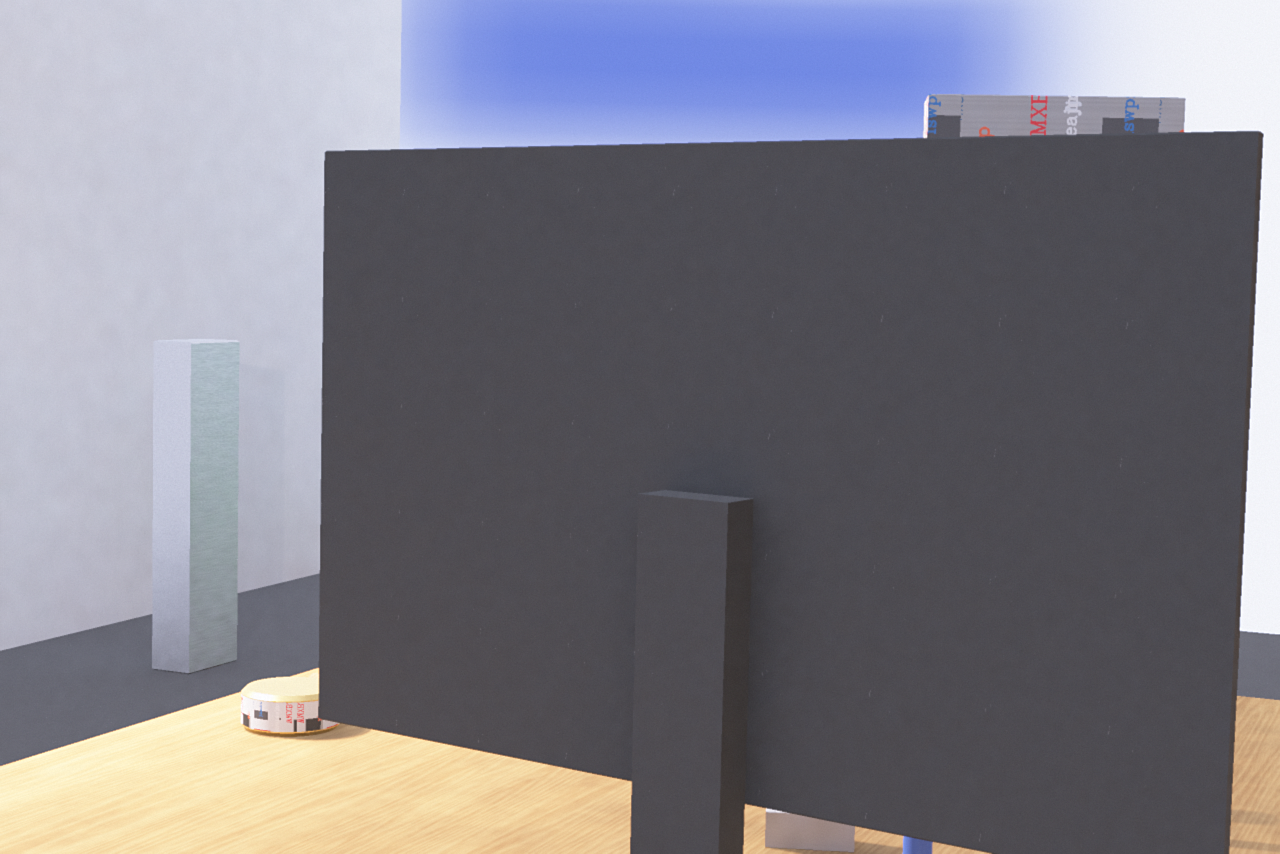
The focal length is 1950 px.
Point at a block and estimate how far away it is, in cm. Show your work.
Position in the image: (806, 833)
Opposite edges: (765, 828), (854, 833)
Span in pixels = sqrt((854 - 765)^2 + (833 - 828)^2) = 89 px
True span: about 6.2 cm
Distance from the camera = focal length * true span / span in pixels = 1950 * 6.2 / 89 = 135.8 cm
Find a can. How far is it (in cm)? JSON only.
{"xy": [283, 707], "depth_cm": 163.5}
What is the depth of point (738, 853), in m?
1.020
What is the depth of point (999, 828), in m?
0.942
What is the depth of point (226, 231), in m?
5.794
